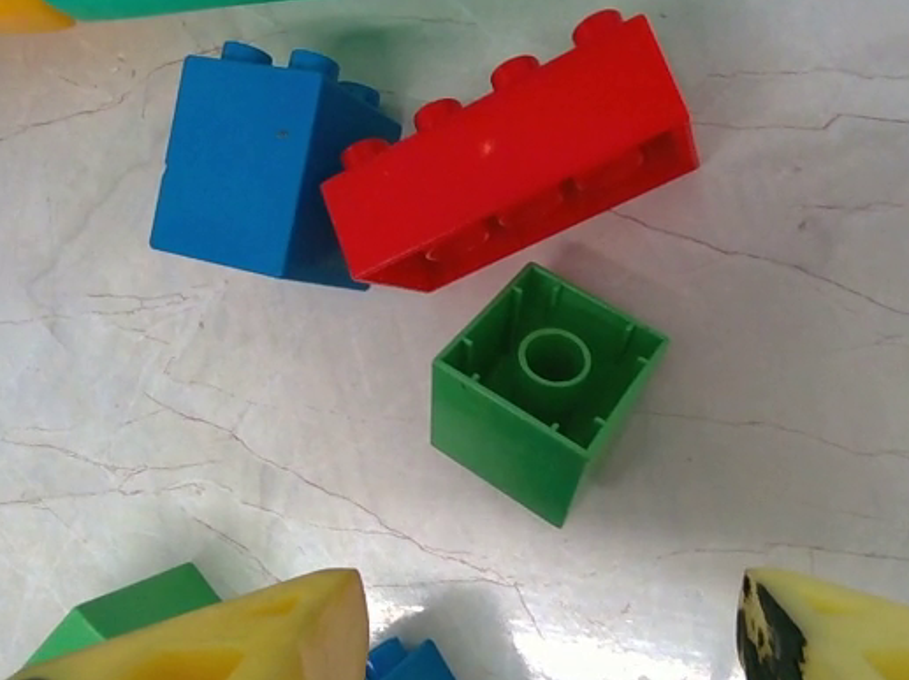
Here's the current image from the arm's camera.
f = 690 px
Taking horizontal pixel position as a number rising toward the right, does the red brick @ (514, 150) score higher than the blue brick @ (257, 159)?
Yes.
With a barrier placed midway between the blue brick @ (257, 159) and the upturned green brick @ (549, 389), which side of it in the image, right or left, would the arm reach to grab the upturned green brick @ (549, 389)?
Right.
